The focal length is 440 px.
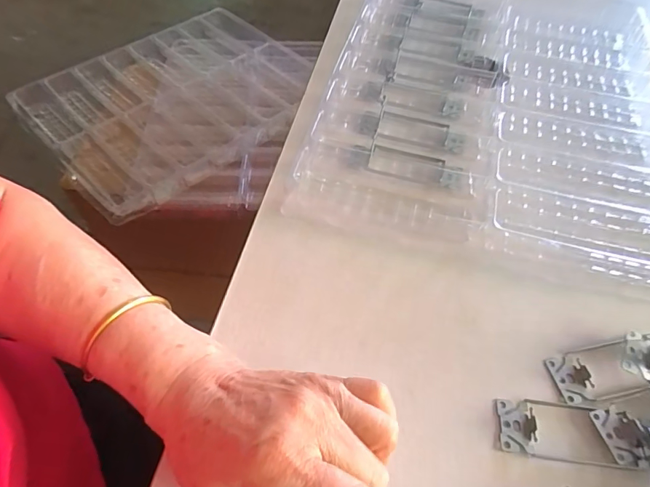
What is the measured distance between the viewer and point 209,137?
2.427 ft

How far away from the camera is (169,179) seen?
0.64 m

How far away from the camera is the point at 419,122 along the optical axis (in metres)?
0.45

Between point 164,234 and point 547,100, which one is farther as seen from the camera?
point 164,234

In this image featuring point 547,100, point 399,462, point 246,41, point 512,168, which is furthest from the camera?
point 246,41

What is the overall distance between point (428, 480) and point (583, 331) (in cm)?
16.2

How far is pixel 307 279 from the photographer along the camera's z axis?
351 mm

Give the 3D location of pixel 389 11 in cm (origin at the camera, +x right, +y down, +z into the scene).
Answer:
(8.2, -29.5, 56.2)

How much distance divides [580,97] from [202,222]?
526mm

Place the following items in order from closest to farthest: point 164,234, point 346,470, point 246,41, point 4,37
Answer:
point 346,470 < point 164,234 < point 246,41 < point 4,37

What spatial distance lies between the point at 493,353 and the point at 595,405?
72 millimetres

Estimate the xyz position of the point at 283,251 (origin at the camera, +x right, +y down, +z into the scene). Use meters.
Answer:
(-0.034, 0.007, 0.364)

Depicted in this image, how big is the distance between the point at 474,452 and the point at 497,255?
0.512 ft

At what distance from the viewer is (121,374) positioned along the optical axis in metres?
0.27

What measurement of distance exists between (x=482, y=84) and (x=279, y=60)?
480 millimetres

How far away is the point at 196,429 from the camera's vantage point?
233 mm

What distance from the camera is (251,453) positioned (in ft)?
0.69

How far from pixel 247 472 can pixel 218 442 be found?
26 millimetres

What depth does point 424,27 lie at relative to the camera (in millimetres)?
559

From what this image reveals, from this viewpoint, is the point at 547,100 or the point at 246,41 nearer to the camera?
the point at 547,100

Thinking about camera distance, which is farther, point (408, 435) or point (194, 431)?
point (408, 435)

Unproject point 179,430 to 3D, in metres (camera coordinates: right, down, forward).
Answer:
(-0.078, 0.101, 0.239)

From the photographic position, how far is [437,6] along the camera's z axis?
574mm
